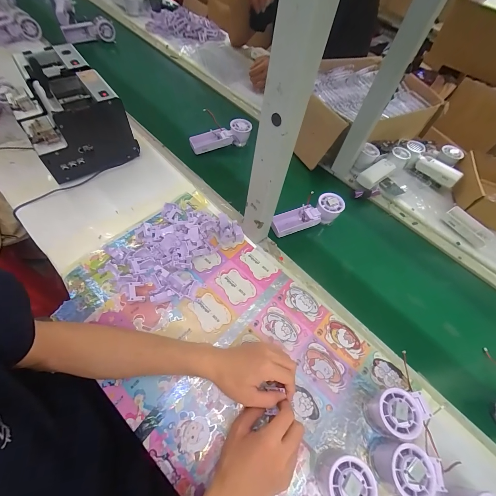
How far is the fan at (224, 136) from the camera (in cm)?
71.5
